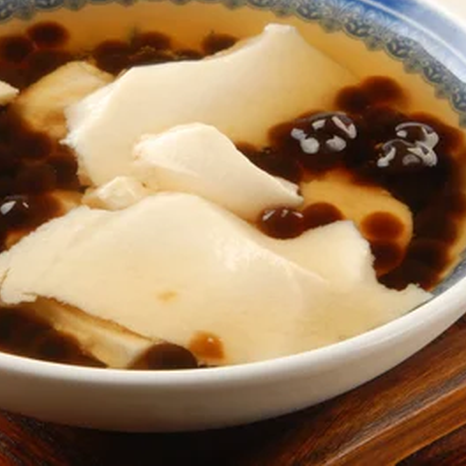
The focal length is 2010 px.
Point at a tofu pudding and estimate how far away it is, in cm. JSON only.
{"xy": [156, 193], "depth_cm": 40.8}
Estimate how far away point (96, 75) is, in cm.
45.0
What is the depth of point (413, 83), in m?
0.440
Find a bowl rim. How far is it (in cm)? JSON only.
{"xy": [117, 376], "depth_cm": 35.2}
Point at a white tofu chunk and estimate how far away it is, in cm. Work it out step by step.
Location: (191, 281)
Edges: (4, 253), (420, 302)
Apparent size = sqrt((420 - 4)^2 + (302 - 253)^2) = 419 px
Actual size: about 8.1 cm
Depth = focal length * actual size / apparent size = 2010 * 8.1 / 419 = 38.9 cm
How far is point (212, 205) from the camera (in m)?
0.403
